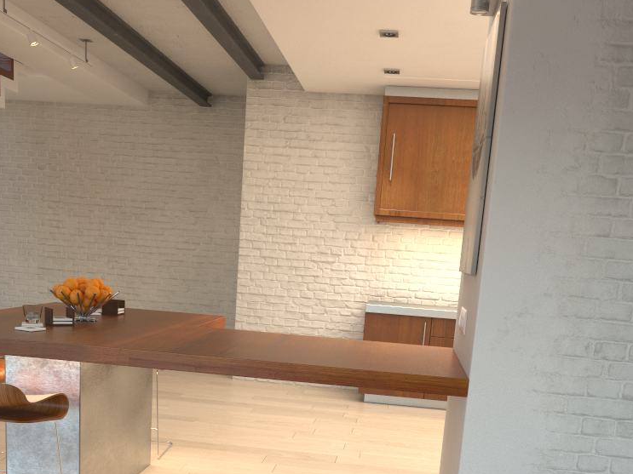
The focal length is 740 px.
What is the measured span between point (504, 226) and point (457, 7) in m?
2.31

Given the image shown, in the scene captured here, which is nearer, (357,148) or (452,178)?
(452,178)

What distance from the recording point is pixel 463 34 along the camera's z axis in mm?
5289

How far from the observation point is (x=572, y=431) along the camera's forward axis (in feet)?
9.14

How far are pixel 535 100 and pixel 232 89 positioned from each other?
6.34 m

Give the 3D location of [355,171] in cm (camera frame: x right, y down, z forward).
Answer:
(37, -60, 739)

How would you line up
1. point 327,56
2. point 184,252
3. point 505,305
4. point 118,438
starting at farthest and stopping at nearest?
1. point 184,252
2. point 327,56
3. point 118,438
4. point 505,305

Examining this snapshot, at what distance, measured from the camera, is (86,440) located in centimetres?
343

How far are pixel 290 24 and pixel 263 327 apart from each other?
3.12 m

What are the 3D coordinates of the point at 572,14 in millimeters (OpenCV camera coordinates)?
(892, -751, 2833)

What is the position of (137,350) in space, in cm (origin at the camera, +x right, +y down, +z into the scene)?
(-73, 45, 299)

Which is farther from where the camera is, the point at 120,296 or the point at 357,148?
the point at 120,296

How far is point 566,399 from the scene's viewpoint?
9.16 ft

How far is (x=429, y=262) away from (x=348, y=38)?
2485 millimetres

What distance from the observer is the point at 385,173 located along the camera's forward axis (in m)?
6.94

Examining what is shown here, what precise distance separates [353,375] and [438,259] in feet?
14.8

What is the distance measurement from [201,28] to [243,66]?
65 cm

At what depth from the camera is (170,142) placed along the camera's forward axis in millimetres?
9217

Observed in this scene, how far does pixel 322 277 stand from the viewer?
7.40 meters

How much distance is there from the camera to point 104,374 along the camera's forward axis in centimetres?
364

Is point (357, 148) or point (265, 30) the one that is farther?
point (357, 148)

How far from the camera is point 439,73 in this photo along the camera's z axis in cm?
639

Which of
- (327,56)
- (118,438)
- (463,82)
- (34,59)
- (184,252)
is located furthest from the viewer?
(184,252)
